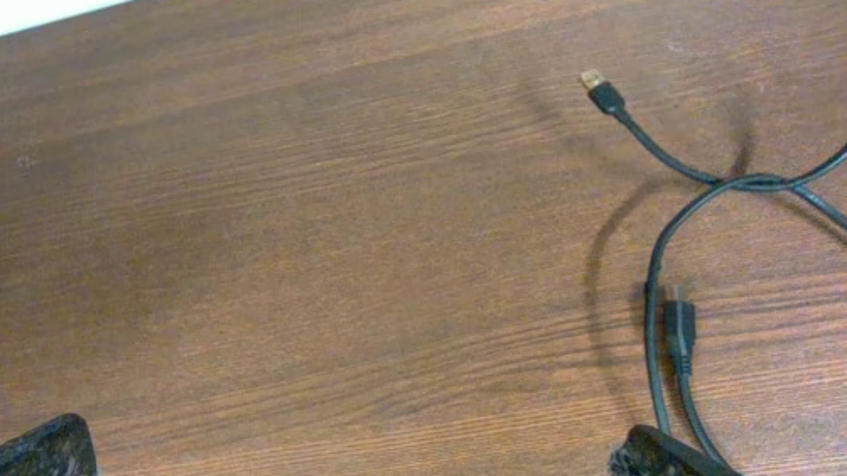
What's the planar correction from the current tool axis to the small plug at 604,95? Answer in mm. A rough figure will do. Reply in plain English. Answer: Go 160 mm to the right and 7 mm up.
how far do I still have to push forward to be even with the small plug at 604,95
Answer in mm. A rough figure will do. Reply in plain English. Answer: Around 308 mm forward.
